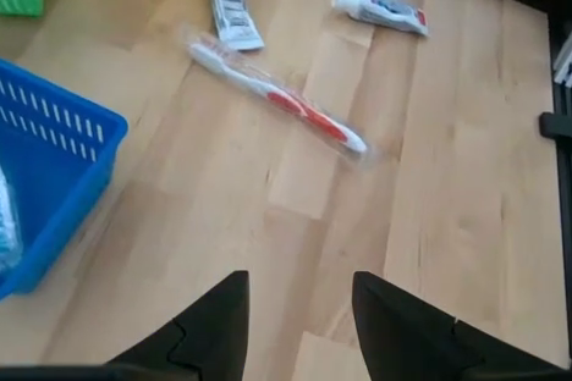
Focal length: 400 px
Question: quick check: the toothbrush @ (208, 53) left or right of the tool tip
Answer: Left

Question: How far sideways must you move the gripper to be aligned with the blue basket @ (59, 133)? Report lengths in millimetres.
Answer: 140 millimetres to the left

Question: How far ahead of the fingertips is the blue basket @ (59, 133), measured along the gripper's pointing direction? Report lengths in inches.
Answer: 6.0 inches

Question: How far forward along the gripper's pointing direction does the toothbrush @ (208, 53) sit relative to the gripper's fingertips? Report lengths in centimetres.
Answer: 24.1 centimetres

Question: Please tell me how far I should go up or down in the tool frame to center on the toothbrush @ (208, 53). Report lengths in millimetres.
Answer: 76 millimetres up

